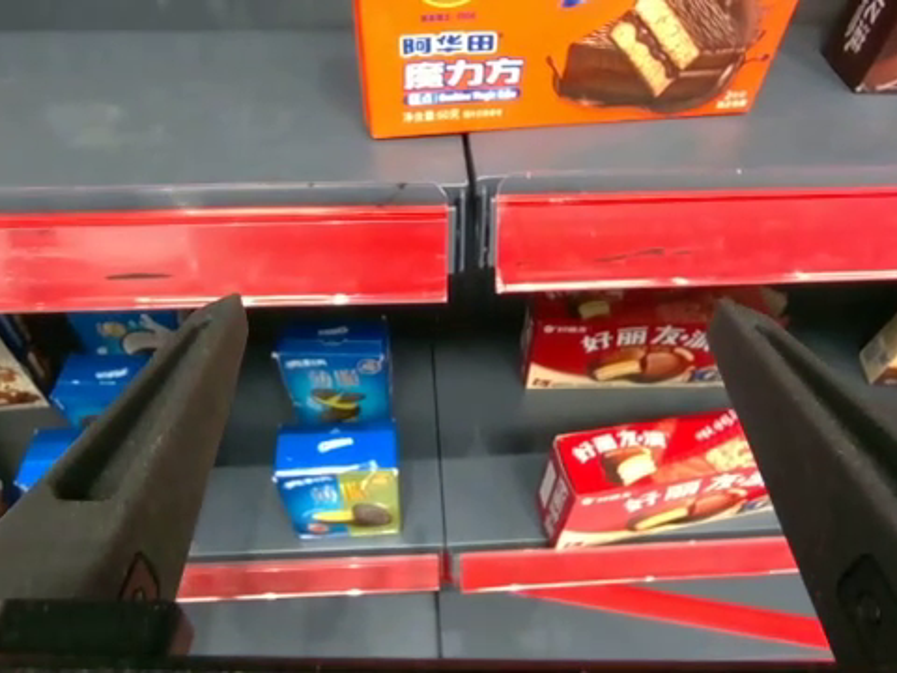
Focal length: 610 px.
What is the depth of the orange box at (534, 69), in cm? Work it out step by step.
Physical size ≈ 17.3 cm
Edge pixels: (361, 69), (767, 69)
Apparent size = 767 - 361 = 406 px
Depth = focal length · physical size / apparent size = 610 · 17.3 / 406 = 26.0 cm
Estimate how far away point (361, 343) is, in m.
0.546
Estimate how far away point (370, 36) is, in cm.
23.1
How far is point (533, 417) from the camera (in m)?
0.645
